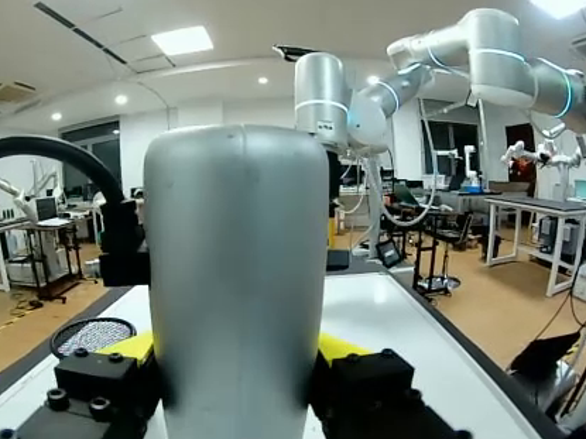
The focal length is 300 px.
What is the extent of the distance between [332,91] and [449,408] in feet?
1.626

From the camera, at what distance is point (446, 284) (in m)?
2.397

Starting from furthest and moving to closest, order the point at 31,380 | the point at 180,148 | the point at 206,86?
the point at 206,86
the point at 31,380
the point at 180,148

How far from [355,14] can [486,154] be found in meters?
2.797

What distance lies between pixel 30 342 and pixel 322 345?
226.7 cm

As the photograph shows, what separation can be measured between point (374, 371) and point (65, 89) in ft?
15.840

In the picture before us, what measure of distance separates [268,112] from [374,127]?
4839 millimetres

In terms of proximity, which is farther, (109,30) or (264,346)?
(109,30)

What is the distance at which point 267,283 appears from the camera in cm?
7.3

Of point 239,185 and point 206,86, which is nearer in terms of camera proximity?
point 239,185

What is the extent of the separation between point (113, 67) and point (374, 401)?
13.644ft

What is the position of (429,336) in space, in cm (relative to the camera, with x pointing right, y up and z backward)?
(21.3, -17.1, -39.1)

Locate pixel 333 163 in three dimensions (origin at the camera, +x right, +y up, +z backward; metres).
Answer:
(0.071, 0.094, -0.495)

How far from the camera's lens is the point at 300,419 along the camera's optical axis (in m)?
0.087

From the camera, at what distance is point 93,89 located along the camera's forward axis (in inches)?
131.58

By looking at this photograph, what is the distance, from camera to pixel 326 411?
0.082 meters

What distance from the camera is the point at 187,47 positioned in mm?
2916

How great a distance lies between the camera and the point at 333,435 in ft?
0.239

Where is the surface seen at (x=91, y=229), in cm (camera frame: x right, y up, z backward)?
(-369.9, -17.2, -459.8)

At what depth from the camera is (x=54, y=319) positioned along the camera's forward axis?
168.1 cm

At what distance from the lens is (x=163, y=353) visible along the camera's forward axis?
77mm

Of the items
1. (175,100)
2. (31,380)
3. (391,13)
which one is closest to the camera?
(31,380)

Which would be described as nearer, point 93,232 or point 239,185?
point 239,185
